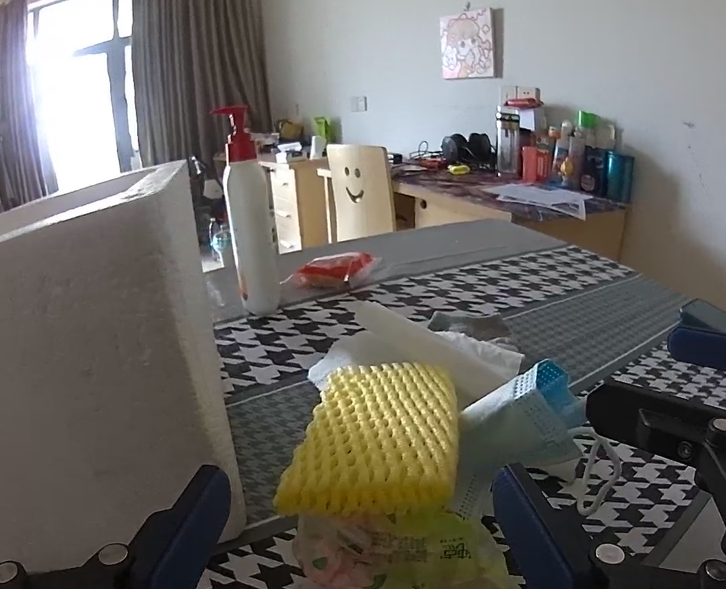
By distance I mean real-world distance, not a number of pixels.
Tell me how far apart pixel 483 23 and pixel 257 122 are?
266.2cm

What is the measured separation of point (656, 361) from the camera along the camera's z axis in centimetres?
29.9

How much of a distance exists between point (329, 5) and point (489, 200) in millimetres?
2192

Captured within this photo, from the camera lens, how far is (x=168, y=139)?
319.1 cm

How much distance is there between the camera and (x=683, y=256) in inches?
36.90

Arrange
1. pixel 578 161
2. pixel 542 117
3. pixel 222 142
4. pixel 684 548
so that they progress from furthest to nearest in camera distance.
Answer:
1. pixel 222 142
2. pixel 542 117
3. pixel 578 161
4. pixel 684 548

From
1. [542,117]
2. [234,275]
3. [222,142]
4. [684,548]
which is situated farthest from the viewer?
[222,142]

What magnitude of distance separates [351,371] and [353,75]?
7.918 feet

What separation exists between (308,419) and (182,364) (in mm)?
142

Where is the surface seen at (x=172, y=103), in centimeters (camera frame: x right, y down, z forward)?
(-162.5, -173.5, 310.5)

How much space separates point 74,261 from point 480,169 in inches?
55.53

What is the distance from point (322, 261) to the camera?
45.6 cm

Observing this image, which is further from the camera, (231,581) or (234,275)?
(234,275)

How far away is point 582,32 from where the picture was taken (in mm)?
1010

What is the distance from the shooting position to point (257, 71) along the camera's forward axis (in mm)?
3361

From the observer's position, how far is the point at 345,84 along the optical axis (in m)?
2.325

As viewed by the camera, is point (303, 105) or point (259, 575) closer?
point (259, 575)

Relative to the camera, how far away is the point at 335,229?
5.096 ft

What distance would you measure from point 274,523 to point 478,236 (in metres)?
0.534

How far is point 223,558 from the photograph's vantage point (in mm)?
160

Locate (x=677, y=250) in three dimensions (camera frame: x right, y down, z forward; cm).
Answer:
(90.4, -16.7, 95.3)

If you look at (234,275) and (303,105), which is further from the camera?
(303,105)

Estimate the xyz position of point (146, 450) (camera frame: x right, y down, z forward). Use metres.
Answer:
(-0.082, 0.056, 0.133)
